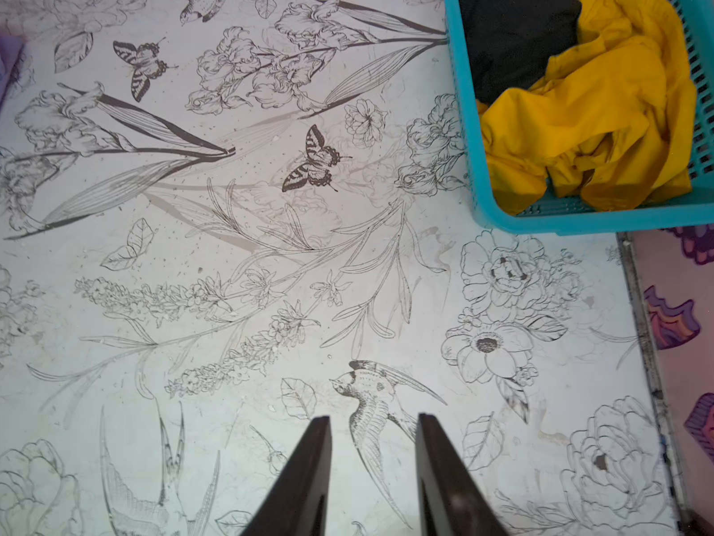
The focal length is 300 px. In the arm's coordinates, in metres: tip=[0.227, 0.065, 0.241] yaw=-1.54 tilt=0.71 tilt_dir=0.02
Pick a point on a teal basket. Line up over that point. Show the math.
Teal basket: pixel (602, 219)
Where the gripper would land: (373, 371)
Offset right in the image: about 0.188 m
Offset up in the image: about 0.120 m
Image right, in the arm's axes = (cos(yaw), sin(yaw)) = (cos(-1.54), sin(-1.54)) = (0.031, -1.000)
Image up, in the arm's axes = (-sin(yaw), cos(yaw)) = (1.000, 0.031)
Move = offset right * image right + offset up * image up = 0.188 * (0.031, -1.000) + 0.120 * (1.000, 0.031) = (0.126, -0.184) m
New position = tip + move = (0.227, 0.065) + (0.126, -0.184) = (0.353, -0.119) m
Distance to move = sqrt(0.126^2 + (-0.184)^2) = 0.223 m
Lined up already (within 0.02 m)? 0.223 >= 0.02, so no
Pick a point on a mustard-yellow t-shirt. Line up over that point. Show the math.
Mustard-yellow t-shirt: pixel (591, 117)
Where the gripper would land: (373, 371)
Offset right in the image: about 0.186 m
Offset up in the image: about 0.204 m
Image right, in the arm's axes = (cos(yaw), sin(yaw)) = (cos(-1.54), sin(-1.54)) = (0.031, -1.000)
Image up, in the arm's axes = (-sin(yaw), cos(yaw)) = (1.000, 0.031)
Move = offset right * image right + offset up * image up = 0.186 * (0.031, -1.000) + 0.204 * (1.000, 0.031) = (0.210, -0.180) m
New position = tip + move = (0.227, 0.065) + (0.210, -0.180) = (0.437, -0.115) m
Distance to move = sqrt(0.210^2 + (-0.180)^2) = 0.277 m
Lined up already (within 0.02 m)? 0.277 >= 0.02, so no
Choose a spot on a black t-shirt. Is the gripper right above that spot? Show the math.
Black t-shirt: pixel (512, 41)
Where the gripper would land: (373, 371)
Offset right in the image: about 0.138 m
Offset up in the image: about 0.305 m
Image right, in the arm's axes = (cos(yaw), sin(yaw)) = (cos(-1.54), sin(-1.54)) = (0.031, -1.000)
Image up, in the arm's axes = (-sin(yaw), cos(yaw)) = (1.000, 0.031)
Move = offset right * image right + offset up * image up = 0.138 * (0.031, -1.000) + 0.305 * (1.000, 0.031) = (0.309, -0.129) m
New position = tip + move = (0.227, 0.065) + (0.309, -0.129) = (0.536, -0.064) m
Distance to move = sqrt(0.309^2 + (-0.129)^2) = 0.335 m
Lined up (within 0.02 m)? 0.335 >= 0.02, so no
